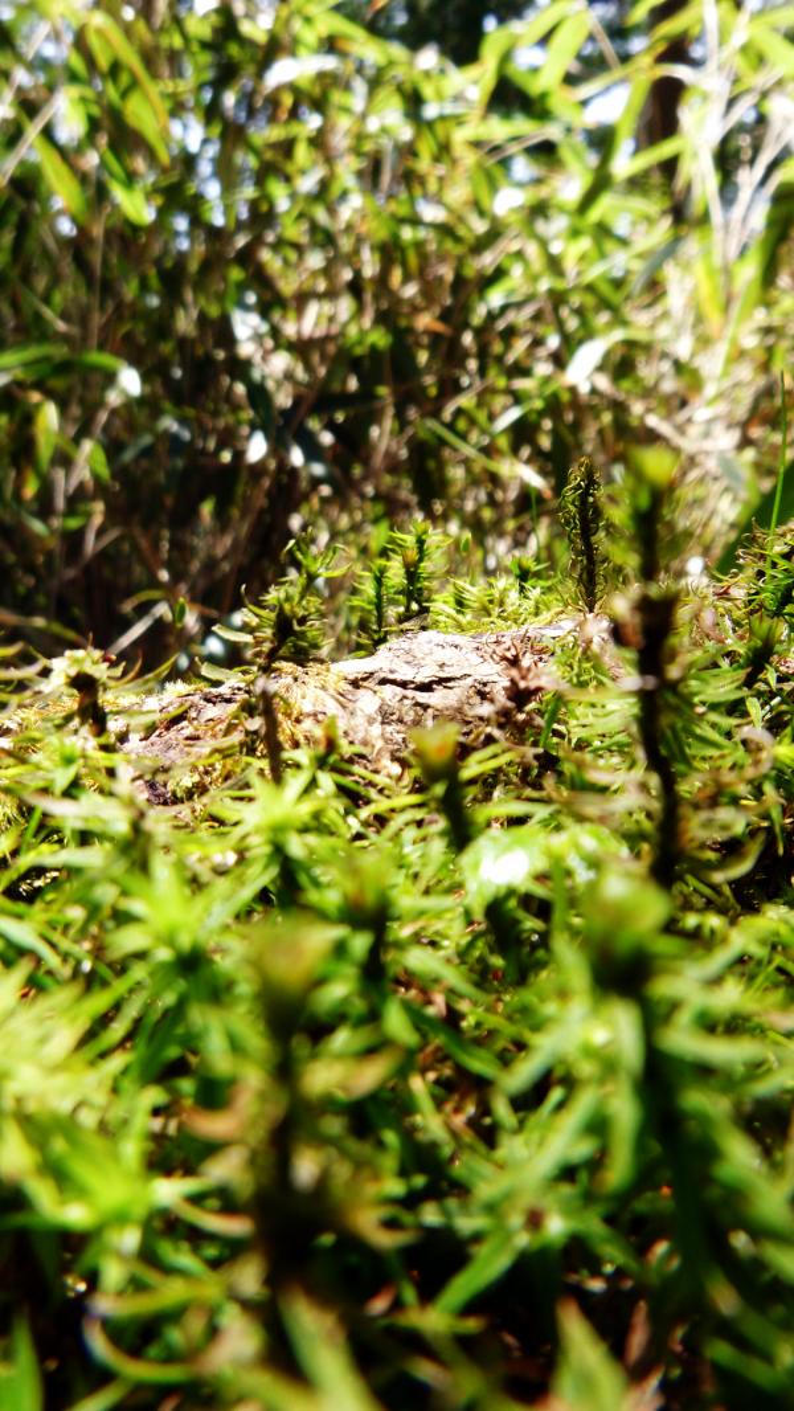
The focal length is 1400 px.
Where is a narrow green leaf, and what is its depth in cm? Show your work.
Pixel: (61, 179)
Endpoints: (39, 134), (85, 220)
Apparent span = √((85 − 39)² + (220 − 134)²) = 98 px
Actual span ≈ 10.0 cm
Distance = focal length × actual span / apparent span = 1400 × 10.0 / 98 = 142.9 cm
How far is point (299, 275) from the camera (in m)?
1.95
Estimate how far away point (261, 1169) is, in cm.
53.0
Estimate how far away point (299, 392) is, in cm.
186.3
